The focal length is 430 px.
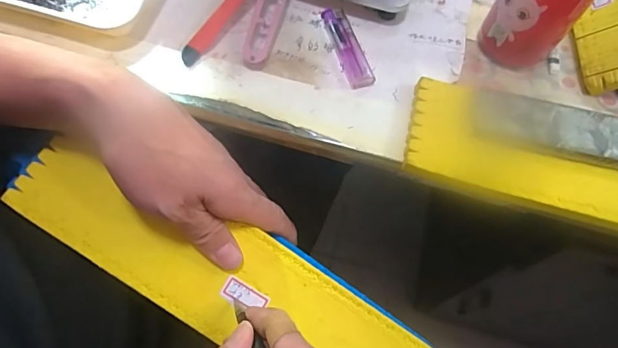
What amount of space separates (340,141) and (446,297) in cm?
54.2

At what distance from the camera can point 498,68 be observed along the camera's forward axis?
346 mm

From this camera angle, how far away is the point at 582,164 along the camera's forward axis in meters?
0.29

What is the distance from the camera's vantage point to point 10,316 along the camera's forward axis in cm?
23.0

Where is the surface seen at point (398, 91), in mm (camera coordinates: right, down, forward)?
(68, -63, 326)

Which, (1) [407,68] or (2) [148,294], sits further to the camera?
(1) [407,68]

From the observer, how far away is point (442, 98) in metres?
0.31

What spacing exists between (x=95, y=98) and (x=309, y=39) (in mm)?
174

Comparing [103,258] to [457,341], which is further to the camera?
[457,341]

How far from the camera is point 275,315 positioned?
0.846 ft

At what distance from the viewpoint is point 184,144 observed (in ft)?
0.85

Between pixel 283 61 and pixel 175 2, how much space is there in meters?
0.11

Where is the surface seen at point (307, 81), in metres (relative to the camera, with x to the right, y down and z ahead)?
(-0.001, -0.071, 0.327)

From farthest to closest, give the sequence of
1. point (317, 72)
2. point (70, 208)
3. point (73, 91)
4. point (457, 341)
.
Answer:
point (457, 341)
point (317, 72)
point (70, 208)
point (73, 91)

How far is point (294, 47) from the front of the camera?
341 mm

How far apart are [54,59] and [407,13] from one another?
27.1cm

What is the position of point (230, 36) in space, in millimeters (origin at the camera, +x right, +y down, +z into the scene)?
(-64, -112, 345)

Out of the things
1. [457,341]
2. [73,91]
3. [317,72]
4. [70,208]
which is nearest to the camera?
[73,91]

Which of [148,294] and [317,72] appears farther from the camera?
[317,72]

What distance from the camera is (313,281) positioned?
1.021 feet

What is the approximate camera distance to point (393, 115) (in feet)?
1.04

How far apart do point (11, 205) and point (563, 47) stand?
435 mm

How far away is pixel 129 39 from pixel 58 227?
154 millimetres
